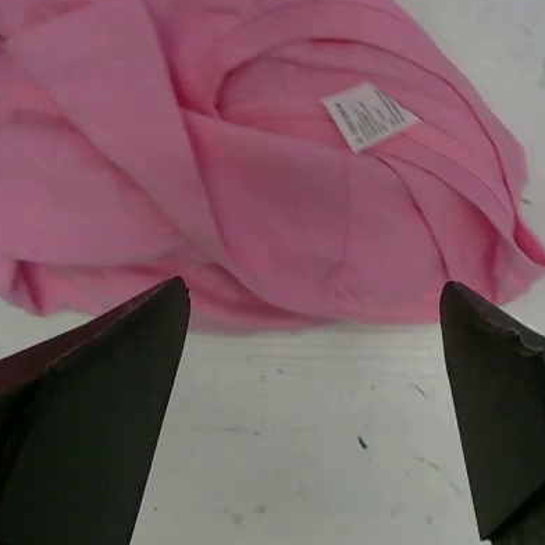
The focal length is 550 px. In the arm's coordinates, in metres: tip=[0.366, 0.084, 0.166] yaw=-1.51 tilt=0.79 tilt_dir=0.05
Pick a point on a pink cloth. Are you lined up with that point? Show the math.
Pink cloth: pixel (117, 60)
Going straight down, the gripper lands at: (320, 242)
Gap right in the picture ≈ -0.089 m
Gap up in the picture ≈ 0.082 m
Picture right, in the arm's axes = (cos(yaw), sin(yaw)) = (cos(-1.51), sin(-1.51)) = (0.061, -0.998)
Picture up, in the arm's axes = (-sin(yaw), cos(yaw)) = (0.998, 0.061)
Move = gap right × picture right + gap up × picture up = -0.089 × (0.061, -0.998) + 0.082 × (0.998, 0.061) = (0.076, 0.094) m
Target = tip + move = (0.366, 0.084) + (0.076, 0.094) = (0.442, 0.178) m
Length of the move = √(0.076² + 0.094²) = 0.121 m
Lined up (within 0.02 m)? 0.121 ≥ 0.02, so no
